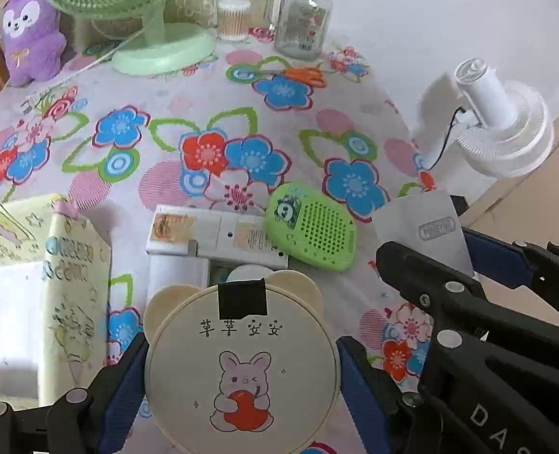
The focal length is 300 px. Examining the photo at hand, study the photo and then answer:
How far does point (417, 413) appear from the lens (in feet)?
0.204

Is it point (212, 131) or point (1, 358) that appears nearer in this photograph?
point (1, 358)

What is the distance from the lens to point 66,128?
306 mm

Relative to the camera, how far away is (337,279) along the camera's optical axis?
26.4 centimetres

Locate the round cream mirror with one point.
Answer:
(241, 376)

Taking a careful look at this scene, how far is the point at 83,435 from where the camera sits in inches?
1.94

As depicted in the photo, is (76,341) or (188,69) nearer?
(76,341)

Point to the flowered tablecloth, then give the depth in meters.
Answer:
[190, 116], 0.335 meters

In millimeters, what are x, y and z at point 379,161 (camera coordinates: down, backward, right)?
(-83, -346, 125)

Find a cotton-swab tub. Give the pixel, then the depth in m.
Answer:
[234, 20], 0.407 m

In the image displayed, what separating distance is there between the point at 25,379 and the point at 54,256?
147 millimetres

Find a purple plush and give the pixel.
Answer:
(30, 33)

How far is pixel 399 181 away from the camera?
33.7 cm

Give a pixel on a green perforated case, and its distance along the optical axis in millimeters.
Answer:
(311, 226), 260 millimeters

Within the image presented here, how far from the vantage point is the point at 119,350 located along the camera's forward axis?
0.201m

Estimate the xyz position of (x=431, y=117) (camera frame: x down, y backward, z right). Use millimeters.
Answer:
(-342, -778, 470)

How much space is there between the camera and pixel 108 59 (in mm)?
392

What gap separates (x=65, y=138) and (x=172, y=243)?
23.7 centimetres

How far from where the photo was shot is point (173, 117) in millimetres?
331

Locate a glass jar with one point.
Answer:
[304,16]

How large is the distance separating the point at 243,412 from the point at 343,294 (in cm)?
18.2

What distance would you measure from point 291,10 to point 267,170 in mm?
279

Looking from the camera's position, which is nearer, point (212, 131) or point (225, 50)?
point (212, 131)
